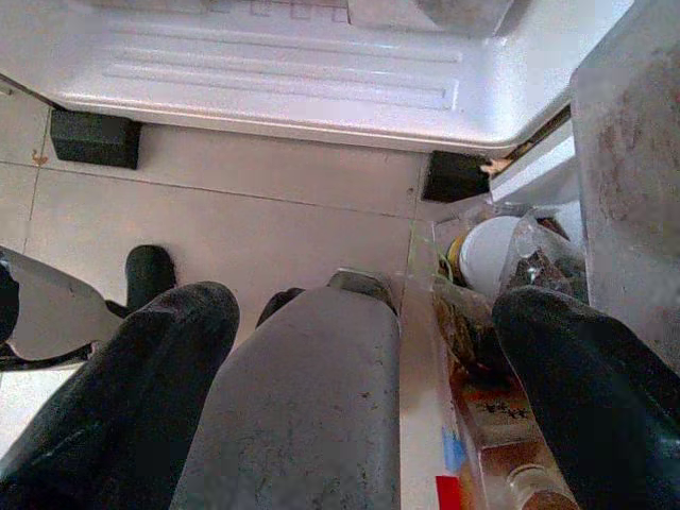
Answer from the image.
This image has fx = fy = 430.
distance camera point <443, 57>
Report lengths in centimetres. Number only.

45.1

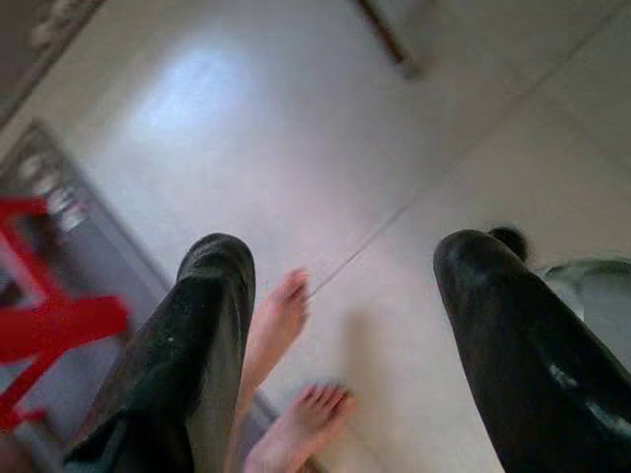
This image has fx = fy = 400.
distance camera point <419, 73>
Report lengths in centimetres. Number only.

61.3

